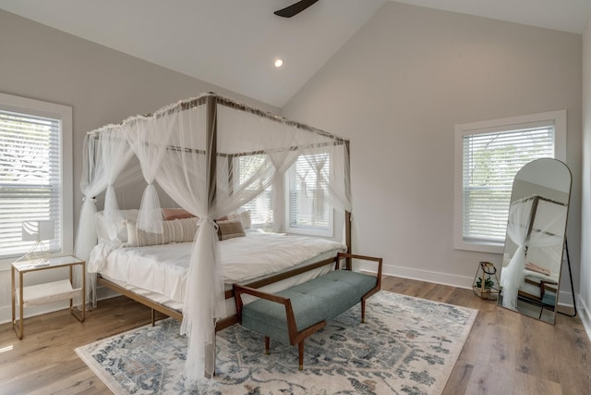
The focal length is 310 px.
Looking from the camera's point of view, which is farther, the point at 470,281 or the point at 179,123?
the point at 470,281

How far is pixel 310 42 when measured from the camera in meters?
5.00

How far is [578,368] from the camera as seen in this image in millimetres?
2305

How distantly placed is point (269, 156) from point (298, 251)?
1035mm

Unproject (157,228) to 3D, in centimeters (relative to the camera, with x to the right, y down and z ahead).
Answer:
(-150, 34, 331)

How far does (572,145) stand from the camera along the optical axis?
3.53m

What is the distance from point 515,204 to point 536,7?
7.20ft

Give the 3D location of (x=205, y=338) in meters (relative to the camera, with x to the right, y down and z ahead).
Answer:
(-0.62, 0.96, 2.09)

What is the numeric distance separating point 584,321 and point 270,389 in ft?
10.6

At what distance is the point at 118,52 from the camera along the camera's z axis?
387 cm

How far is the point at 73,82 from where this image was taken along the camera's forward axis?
352 cm

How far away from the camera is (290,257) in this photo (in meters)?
3.01

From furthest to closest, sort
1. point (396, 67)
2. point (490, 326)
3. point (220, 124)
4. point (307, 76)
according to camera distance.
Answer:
point (307, 76), point (396, 67), point (490, 326), point (220, 124)

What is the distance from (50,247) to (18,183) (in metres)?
0.76

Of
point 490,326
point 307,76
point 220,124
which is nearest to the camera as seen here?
point 220,124

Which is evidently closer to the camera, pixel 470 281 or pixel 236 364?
pixel 236 364

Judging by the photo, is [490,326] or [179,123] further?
[490,326]

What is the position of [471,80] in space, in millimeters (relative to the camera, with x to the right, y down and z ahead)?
(2401, -1600, 4172)

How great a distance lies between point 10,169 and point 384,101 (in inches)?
192

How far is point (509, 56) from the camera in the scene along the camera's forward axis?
3.89m

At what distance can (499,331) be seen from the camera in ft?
9.66

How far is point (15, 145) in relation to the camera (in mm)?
3148

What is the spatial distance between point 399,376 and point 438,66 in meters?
4.11
